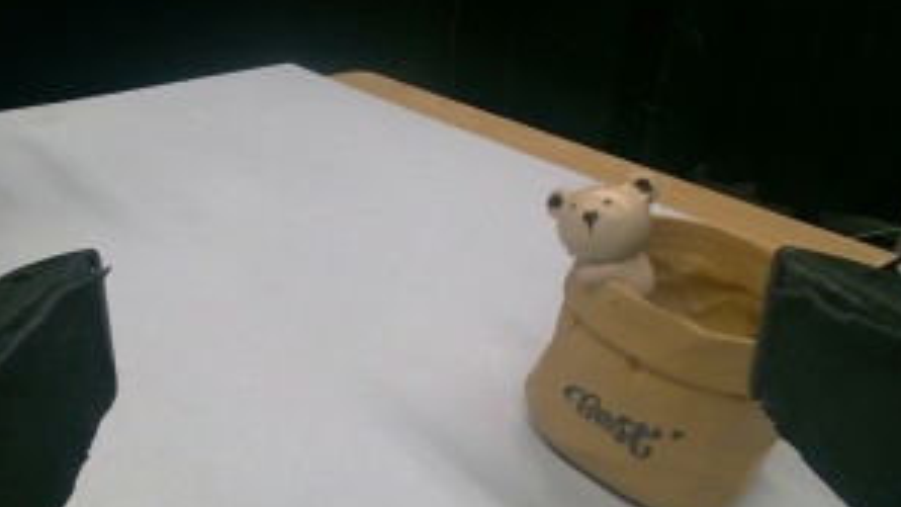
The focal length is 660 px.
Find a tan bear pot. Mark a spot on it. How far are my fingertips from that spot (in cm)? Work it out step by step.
Where the fingertips would meet: at (421, 265), depth ~ 11.2 cm
Tan bear pot: at (644, 411), depth ~ 20.5 cm
Forward = object depth - fingertip depth = 20.5 - 11.2 = 9.3 cm
Right of the fingertips ~ 7.7 cm
Down from the fingertips ~ 5.1 cm
Total distance = sqrt(forward**2 + right**2 + down**2) = sqrt(9.3**2 + 7.7**2 + 5.1**2) = 13.1 cm
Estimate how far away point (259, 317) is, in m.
0.32
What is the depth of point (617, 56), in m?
1.53
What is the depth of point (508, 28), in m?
1.67
